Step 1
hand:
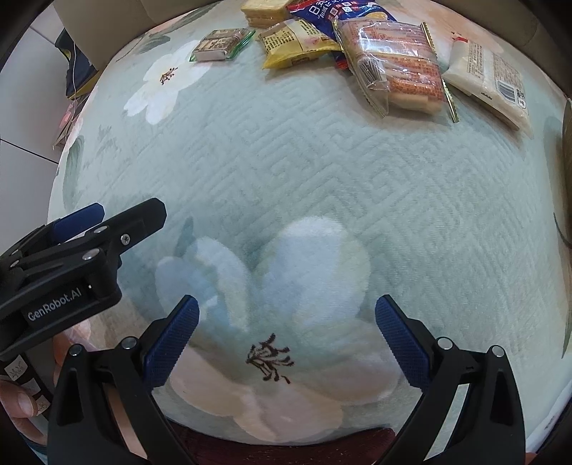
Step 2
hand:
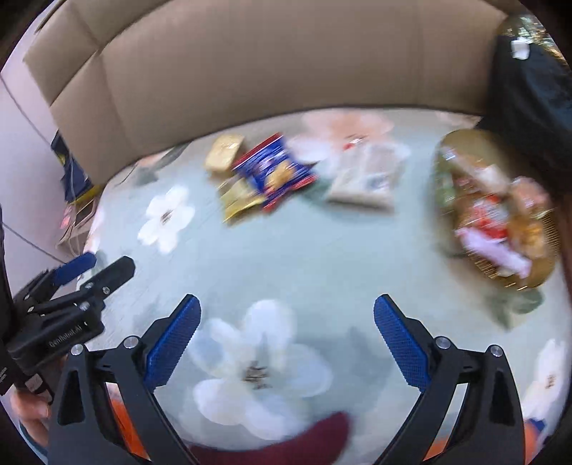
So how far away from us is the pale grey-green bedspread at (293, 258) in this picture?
29.2 cm

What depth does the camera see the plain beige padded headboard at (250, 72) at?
31.5 cm

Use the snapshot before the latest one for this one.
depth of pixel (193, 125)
16.2 cm

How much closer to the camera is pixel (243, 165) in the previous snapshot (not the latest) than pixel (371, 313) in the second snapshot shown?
9.4 cm

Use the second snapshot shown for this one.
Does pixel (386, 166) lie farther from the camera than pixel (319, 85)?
no

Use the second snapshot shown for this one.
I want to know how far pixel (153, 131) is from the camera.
39.9 cm

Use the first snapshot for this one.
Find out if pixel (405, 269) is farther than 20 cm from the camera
no

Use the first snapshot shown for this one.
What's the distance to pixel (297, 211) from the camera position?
13.7 cm

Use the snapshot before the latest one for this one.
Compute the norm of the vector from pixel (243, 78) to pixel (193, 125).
6.1 cm

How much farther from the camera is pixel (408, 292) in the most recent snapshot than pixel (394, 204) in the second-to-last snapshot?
11.6 cm

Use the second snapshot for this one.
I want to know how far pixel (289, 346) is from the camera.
24.6 cm

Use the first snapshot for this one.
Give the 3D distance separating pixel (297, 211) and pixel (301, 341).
8.3 cm

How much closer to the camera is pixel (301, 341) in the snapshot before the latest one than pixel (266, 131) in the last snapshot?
26.4 cm

